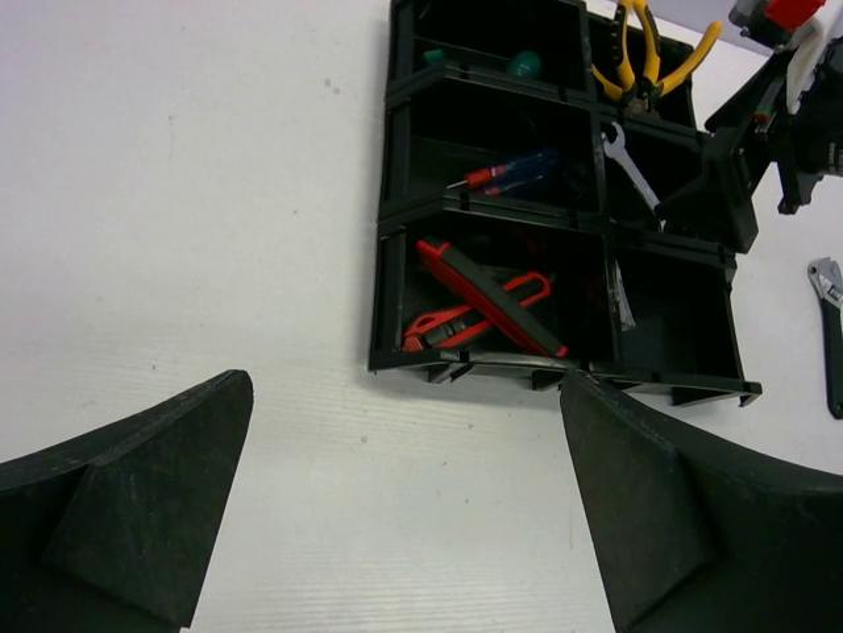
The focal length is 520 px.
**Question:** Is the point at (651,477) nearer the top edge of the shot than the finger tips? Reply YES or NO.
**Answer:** NO

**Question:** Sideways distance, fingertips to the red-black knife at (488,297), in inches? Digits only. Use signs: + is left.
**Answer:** -2.1

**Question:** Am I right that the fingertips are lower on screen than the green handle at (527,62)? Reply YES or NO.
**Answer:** YES

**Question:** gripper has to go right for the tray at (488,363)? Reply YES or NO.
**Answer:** YES

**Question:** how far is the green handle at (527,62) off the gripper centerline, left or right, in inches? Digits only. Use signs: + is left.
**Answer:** -4.1

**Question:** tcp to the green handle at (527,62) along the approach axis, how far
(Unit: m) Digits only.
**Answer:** 0.425

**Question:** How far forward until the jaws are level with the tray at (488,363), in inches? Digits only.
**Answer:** 4.5

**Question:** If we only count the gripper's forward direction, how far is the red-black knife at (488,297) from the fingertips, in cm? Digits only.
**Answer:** 17.8

